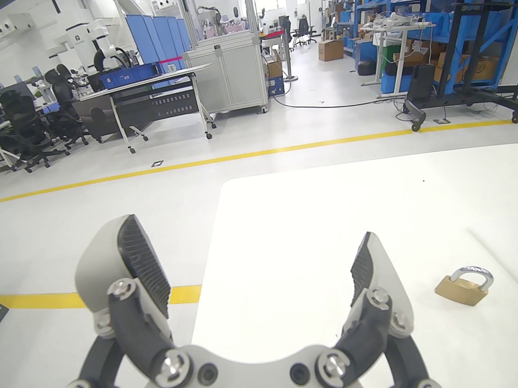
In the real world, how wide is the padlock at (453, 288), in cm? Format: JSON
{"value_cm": 4.7}
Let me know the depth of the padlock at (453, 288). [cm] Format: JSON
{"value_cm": 24.9}
